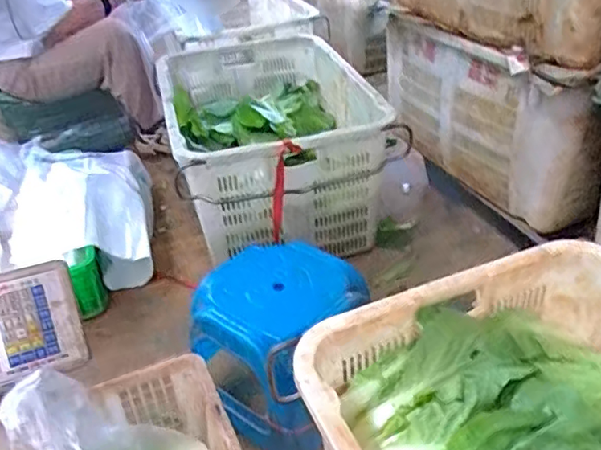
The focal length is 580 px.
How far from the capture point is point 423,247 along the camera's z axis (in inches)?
59.03

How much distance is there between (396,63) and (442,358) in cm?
93.4

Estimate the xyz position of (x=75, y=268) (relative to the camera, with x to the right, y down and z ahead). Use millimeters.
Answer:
(-463, 90, 1188)

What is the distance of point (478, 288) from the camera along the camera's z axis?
30.50 inches

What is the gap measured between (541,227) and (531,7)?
16.79 inches

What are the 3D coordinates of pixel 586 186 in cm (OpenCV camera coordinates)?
(55.3, -7.4, 111.5)

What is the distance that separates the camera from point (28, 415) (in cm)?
46.1

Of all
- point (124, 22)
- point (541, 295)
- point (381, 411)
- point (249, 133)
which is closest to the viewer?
point (381, 411)

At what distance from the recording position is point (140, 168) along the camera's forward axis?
1.57 m

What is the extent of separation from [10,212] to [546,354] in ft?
4.06

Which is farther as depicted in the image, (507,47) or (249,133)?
(249,133)

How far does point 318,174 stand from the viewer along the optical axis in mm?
1187

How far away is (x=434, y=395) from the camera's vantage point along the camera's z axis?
2.202 ft

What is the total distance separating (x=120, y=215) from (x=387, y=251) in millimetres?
658

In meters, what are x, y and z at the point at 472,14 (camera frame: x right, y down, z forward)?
(0.346, -0.424, 1.156)

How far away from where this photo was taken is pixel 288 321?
92.0 centimetres

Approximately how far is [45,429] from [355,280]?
1.883 feet

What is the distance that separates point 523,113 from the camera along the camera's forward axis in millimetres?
1101

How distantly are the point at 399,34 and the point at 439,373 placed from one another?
0.92 metres

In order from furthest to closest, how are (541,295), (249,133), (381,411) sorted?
1. (249,133)
2. (541,295)
3. (381,411)

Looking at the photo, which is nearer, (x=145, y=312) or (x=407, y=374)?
(x=407, y=374)

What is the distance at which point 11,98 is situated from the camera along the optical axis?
1.72 metres

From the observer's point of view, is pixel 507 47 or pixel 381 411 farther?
pixel 507 47
